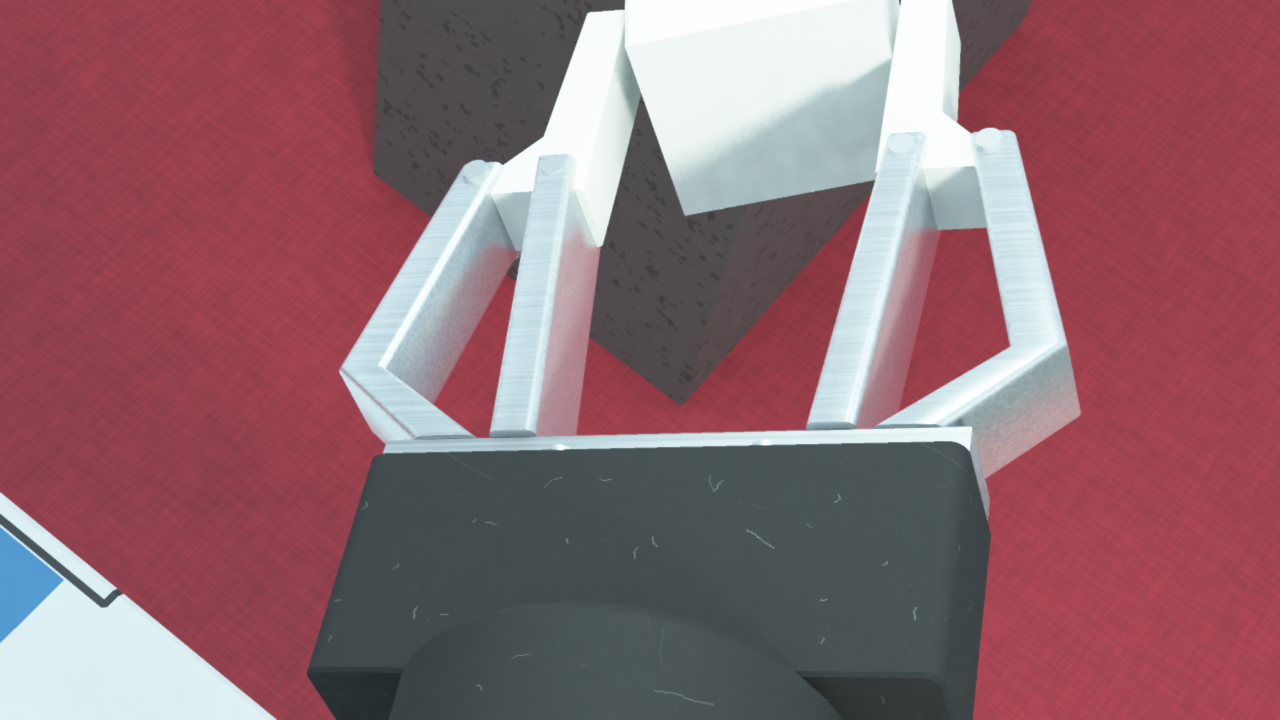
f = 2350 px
Query: How far back from the lens is the surface at (x=733, y=505)?
A) 15.4 cm B) 10.1 cm C) 35.6 cm D) 23.4 cm
Result: C)
Query: What's the distance from my viewpoint to the surface at (x=190, y=700)?
A) 70.2 cm B) 26.3 cm C) 43.0 cm
Result: A)
Query: How far away does the surface at (x=1043, y=584) sit from the point where this was shot?
A) 97.0 cm B) 160.8 cm C) 266.5 cm D) 58.5 cm
Result: B)
Query: What's farther from the viewpoint: the surface at (x=790, y=448) or the surface at (x=724, y=206)?
A) the surface at (x=790, y=448) B) the surface at (x=724, y=206)
Result: B)
